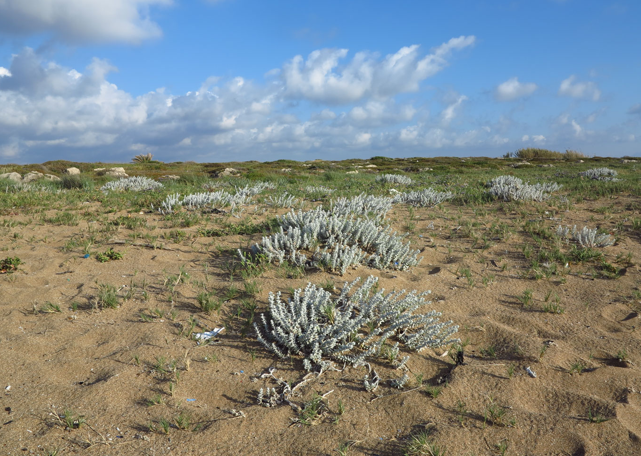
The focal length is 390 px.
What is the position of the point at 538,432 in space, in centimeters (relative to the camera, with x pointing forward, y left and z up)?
(222, -125, -118)

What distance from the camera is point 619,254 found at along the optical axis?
491 cm

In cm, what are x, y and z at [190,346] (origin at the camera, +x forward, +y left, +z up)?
(302, 101, -92)

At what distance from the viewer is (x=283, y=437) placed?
2.22 m

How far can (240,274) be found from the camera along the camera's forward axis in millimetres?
4242

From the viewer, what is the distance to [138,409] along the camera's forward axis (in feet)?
7.87

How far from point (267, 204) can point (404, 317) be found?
508cm

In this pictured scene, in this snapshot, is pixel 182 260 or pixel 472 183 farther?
pixel 472 183

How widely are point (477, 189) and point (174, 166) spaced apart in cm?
2474

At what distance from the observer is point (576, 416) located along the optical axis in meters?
2.35

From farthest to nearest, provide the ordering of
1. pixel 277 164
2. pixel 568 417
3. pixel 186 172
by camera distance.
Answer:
pixel 277 164 > pixel 186 172 > pixel 568 417

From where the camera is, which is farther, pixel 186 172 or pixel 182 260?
pixel 186 172

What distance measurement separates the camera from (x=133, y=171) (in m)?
21.9

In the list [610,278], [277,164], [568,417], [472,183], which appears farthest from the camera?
[277,164]

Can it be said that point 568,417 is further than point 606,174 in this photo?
No

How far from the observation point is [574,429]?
2.24 metres

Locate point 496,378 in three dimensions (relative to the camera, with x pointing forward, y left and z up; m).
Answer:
(2.71, -1.23, -1.05)

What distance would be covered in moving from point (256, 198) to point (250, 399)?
634cm

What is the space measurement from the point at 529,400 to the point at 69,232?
6.05 metres

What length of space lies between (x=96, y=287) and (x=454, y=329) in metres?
3.42

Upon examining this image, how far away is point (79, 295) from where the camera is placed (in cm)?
376

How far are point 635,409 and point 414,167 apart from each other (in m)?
24.4

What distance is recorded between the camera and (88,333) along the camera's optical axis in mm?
3176
